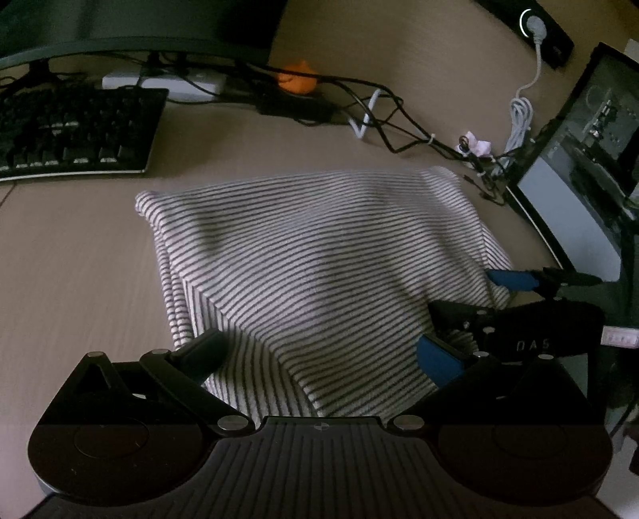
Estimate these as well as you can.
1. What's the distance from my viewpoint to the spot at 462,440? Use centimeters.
5.1 centimeters
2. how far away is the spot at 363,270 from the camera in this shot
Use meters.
0.182 meters
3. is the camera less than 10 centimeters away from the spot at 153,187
no
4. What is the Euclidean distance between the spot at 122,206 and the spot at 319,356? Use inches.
7.3 inches
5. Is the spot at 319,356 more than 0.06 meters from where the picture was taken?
yes
